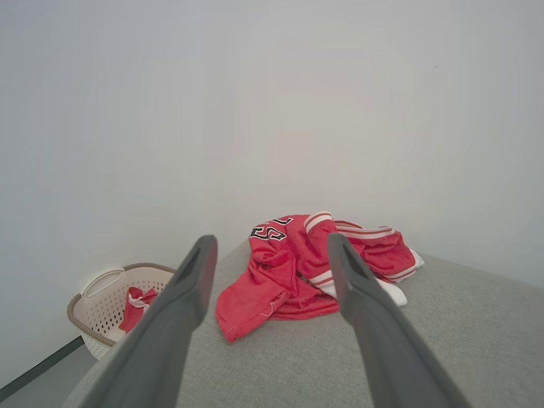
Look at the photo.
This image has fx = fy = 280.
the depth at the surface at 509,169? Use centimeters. 54.2 centimeters or so.
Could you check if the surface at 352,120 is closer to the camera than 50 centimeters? no
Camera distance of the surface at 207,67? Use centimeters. The camera is 76.0 centimeters from the surface at 207,67.
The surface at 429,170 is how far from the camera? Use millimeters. About 607 millimeters.
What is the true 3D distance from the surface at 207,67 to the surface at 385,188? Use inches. They're about 22.6 inches apart.
